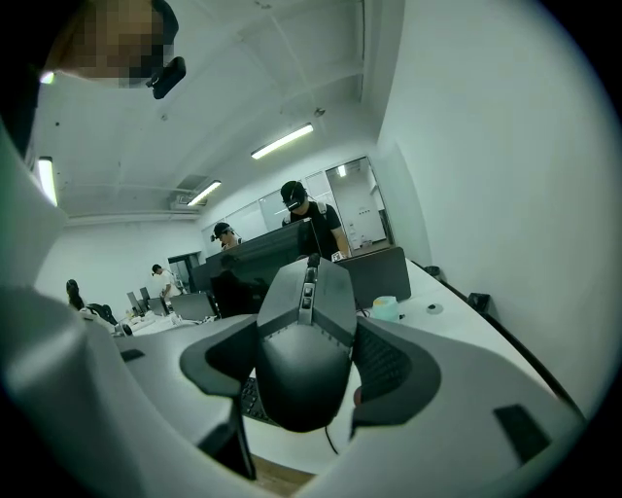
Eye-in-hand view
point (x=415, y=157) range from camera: 4 ft.
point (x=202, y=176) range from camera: 11 ft.
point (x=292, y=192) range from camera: 3 ft.
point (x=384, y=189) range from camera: 8 ft.
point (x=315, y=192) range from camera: 10 ft.
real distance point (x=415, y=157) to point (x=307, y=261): 7 ft.
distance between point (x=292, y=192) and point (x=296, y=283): 3 ft.
